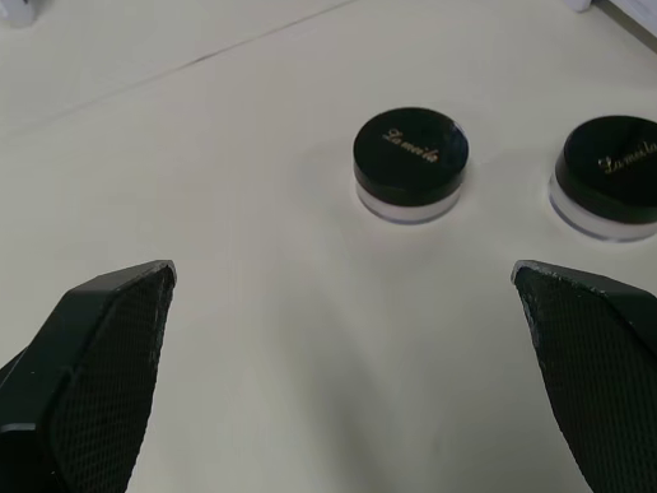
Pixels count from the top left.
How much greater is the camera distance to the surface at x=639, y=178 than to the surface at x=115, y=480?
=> Along the optical axis, the surface at x=639, y=178 is offset behind the surface at x=115, y=480 by 13.7 centimeters.
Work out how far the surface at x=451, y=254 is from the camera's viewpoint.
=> From the viewpoint of this photo, the surface at x=451, y=254 is 22.4 centimeters away.
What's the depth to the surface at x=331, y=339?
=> The distance from the camera to the surface at x=331, y=339 is 20.7 centimeters.
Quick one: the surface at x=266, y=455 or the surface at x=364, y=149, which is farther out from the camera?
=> Of the two, the surface at x=364, y=149 and the surface at x=266, y=455, the farther is the surface at x=364, y=149.
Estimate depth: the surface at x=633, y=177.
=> The z-distance from the camera to the surface at x=633, y=177 is 20.7 centimeters.
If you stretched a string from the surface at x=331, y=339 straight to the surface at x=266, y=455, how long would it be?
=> Straight-line distance, the surface at x=331, y=339 to the surface at x=266, y=455: 5.1 centimeters.
